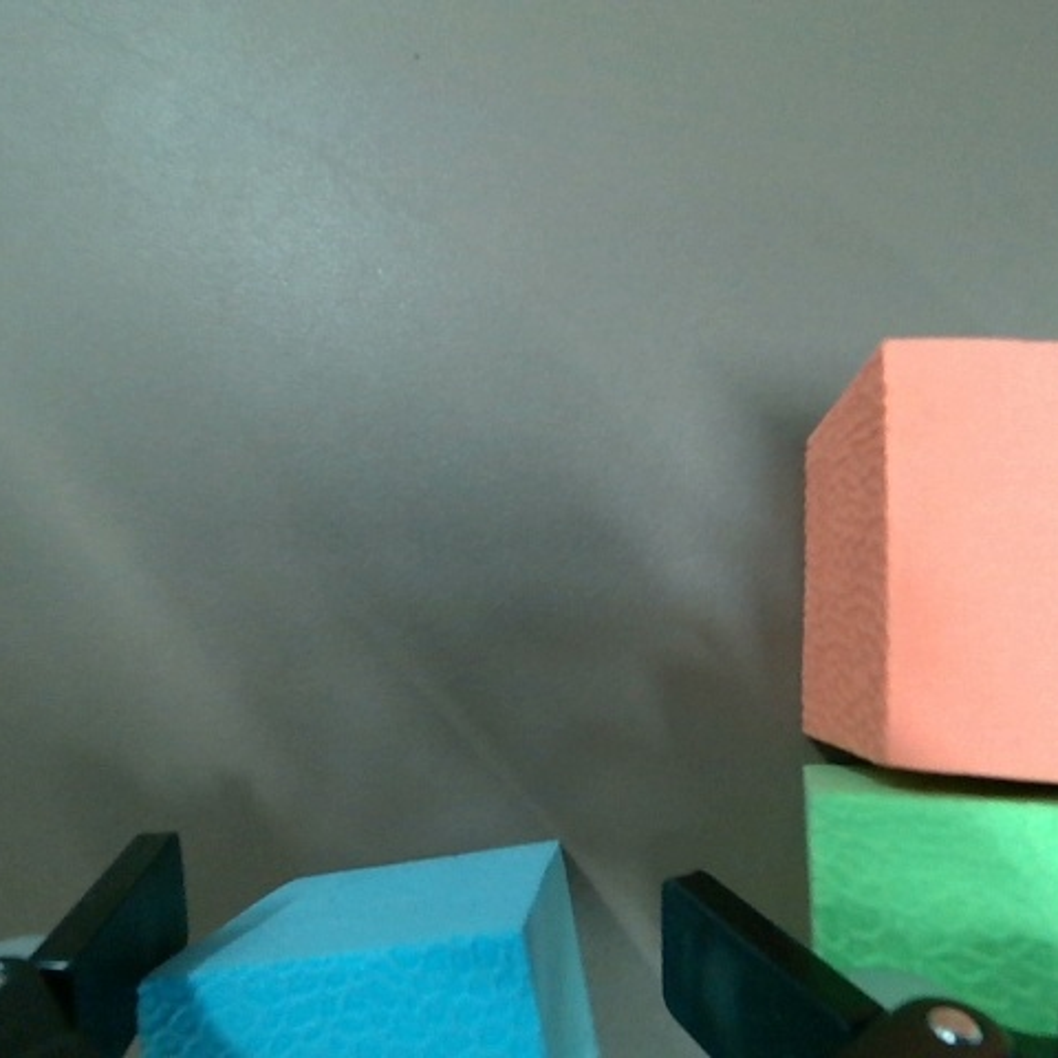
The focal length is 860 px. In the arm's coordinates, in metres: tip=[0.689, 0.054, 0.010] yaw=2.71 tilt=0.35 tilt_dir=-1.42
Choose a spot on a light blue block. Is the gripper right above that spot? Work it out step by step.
Light blue block: at (446, 957)
Going straight down, the gripper lands at: (452, 830)
Gap right in the picture ≈ 0.016 m
Gap up in the picture ≈ -0.005 m
Picture right, in the arm's axes = (cos(yaw), sin(yaw)) = (cos(2.71), sin(2.71)) = (-0.908, 0.418)
Picture up, in the arm's axes = (-sin(yaw), cos(yaw)) = (-0.418, -0.908)
Move = gap right × picture right + gap up × picture up = 0.016 × (-0.908, 0.418) + (-0.005) × (-0.418, -0.908) = (-0.012, 0.011) m
Goal = tip + move = (0.689, 0.054) + (-0.012, 0.011) = (0.677, 0.065) m
Length of the move = √((-0.012)² + 0.011²) = 0.016 m
Lined up (within 0.02 m)? 0.016 < 0.02, so yes
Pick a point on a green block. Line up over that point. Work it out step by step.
Green block: at (1023, 898)
Going straight down, the gripper lands at: (452, 830)
Gap right in the picture ≈ 0.090 m
Gap up in the picture ≈ 0.002 m
Picture right, in the arm's axes = (cos(yaw), sin(yaw)) = (cos(2.71), sin(2.71)) = (-0.908, 0.418)
Picture up, in the arm's axes = (-sin(yaw), cos(yaw)) = (-0.418, -0.908)
Move = gap right × picture right + gap up × picture up = 0.090 × (-0.908, 0.418) + 0.002 × (-0.418, -0.908) = (-0.083, 0.036) m
Goal = tip + move = (0.689, 0.054) + (-0.083, 0.036) = (0.606, 0.090) m
Length of the move = √((-0.083)² + 0.036²) = 0.090 m
Lined up before moving (within 0.02 m)? 0.090 ≥ 0.02, so no
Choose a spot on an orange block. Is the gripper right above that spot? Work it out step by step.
Orange block: at (999, 486)
Going straight down, the gripper lands at: (452, 830)
Gap right in the picture ≈ 0.089 m
Gap up in the picture ≈ 0.055 m
Picture right, in the arm's axes = (cos(yaw), sin(yaw)) = (cos(2.71), sin(2.71)) = (-0.908, 0.418)
Picture up, in the arm's axes = (-sin(yaw), cos(yaw)) = (-0.418, -0.908)
Move = gap right × picture right + gap up × picture up = 0.089 × (-0.908, 0.418) + 0.055 × (-0.418, -0.908) = (-0.104, -0.013) m
Goal = tip + move = (0.689, 0.054) + (-0.104, -0.013) = (0.585, 0.041) m
Length of the move = √((-0.104)² + (-0.013)²) = 0.105 m
Lined up (within 0.02 m)? 0.105 ≥ 0.02, so no
